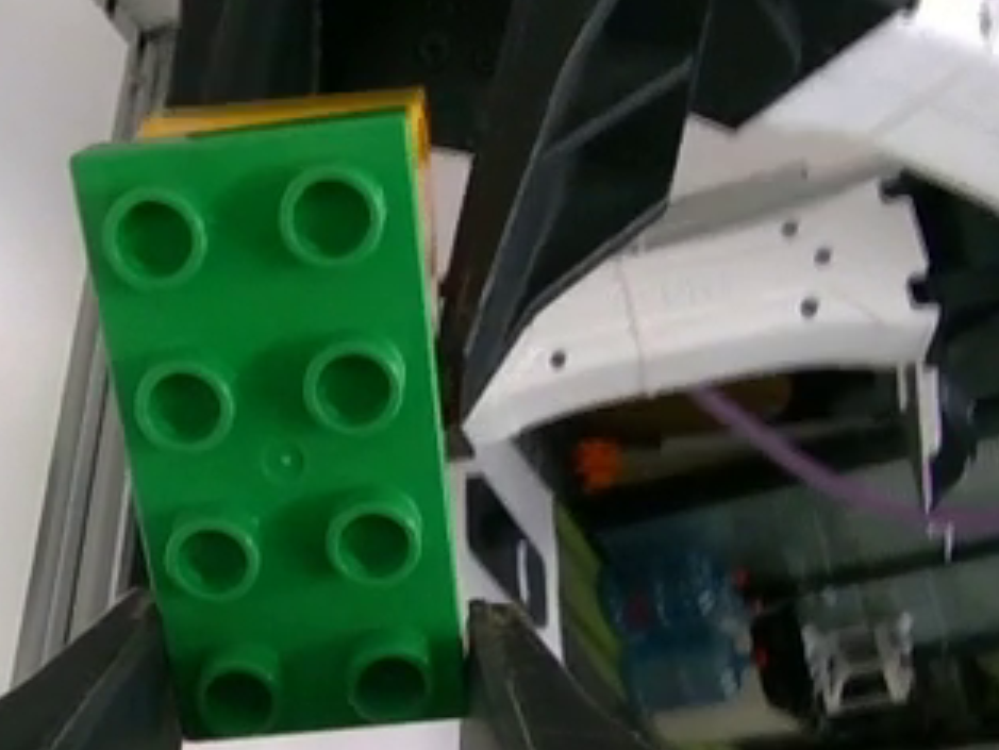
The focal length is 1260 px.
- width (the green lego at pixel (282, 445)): 3.1 centimeters
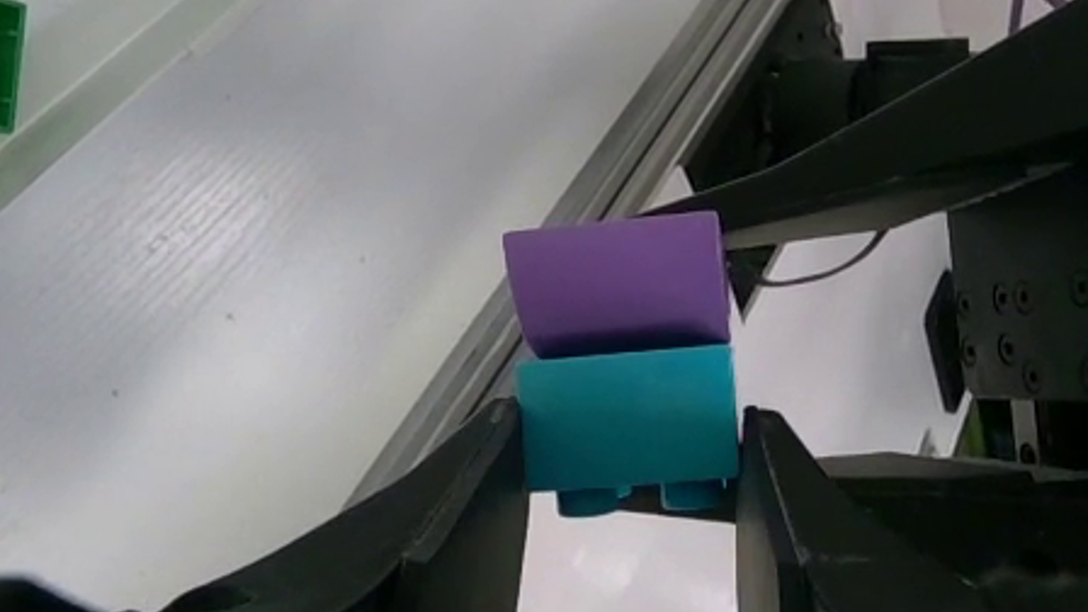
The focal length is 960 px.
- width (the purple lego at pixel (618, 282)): 2.0 centimeters
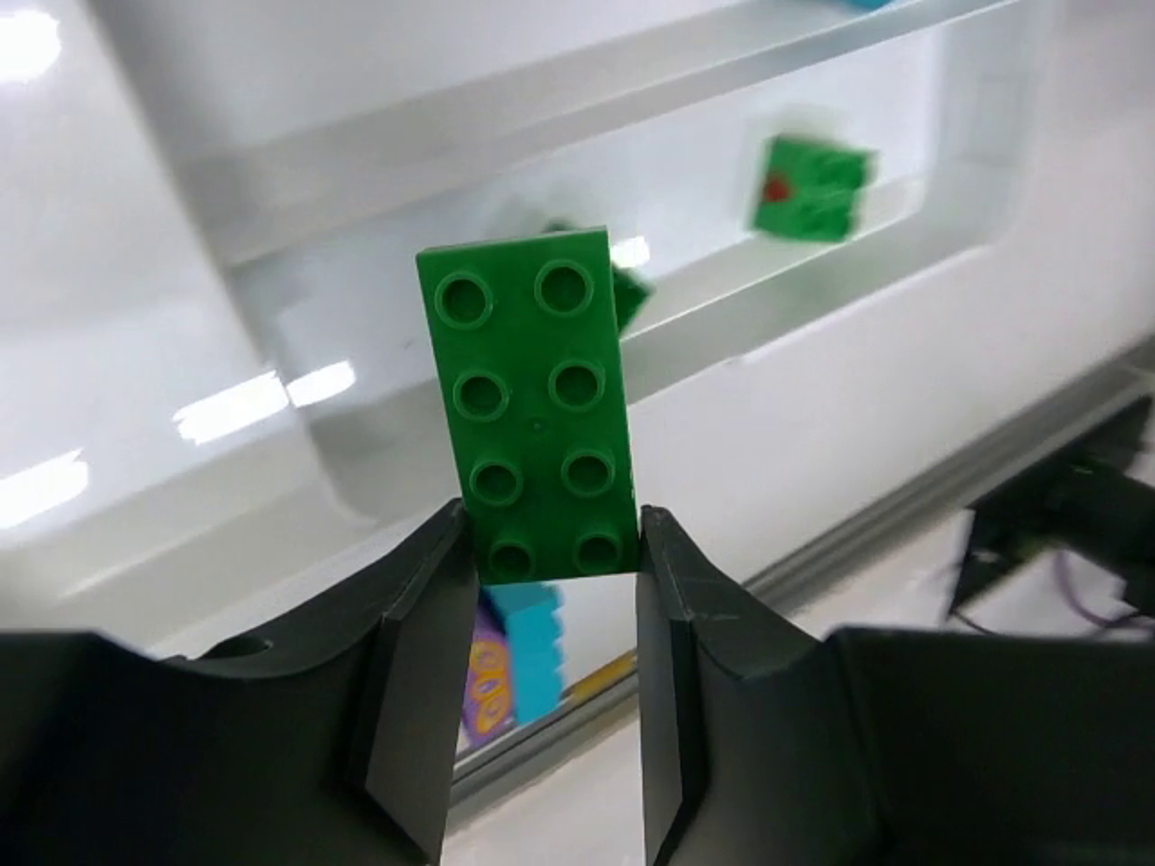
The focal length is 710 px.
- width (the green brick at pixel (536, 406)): 3.0 centimeters
